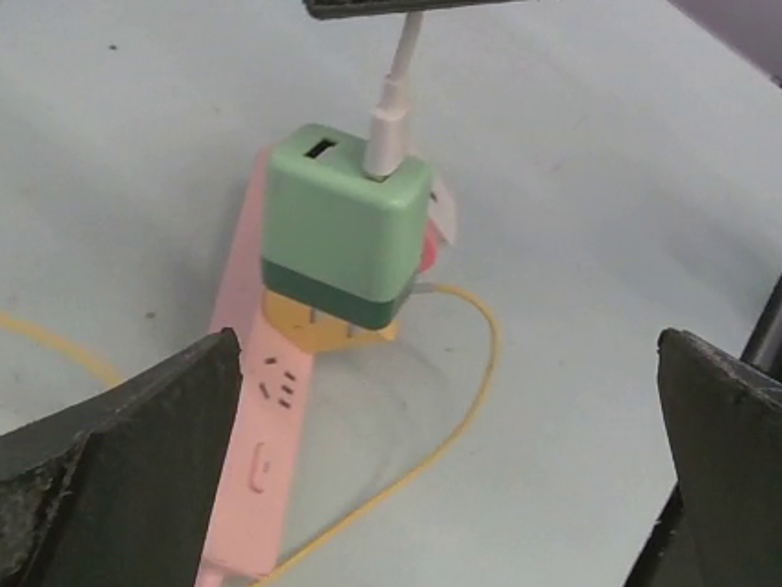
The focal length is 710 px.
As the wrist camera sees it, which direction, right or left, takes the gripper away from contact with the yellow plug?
right
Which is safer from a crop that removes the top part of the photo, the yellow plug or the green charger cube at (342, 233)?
the yellow plug
